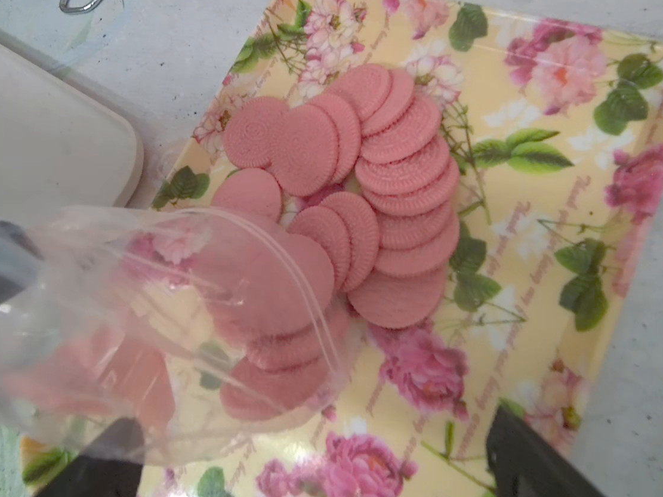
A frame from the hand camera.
[INFO] the cream tray located at (x=3, y=129) from gripper fingertips (inches): 14
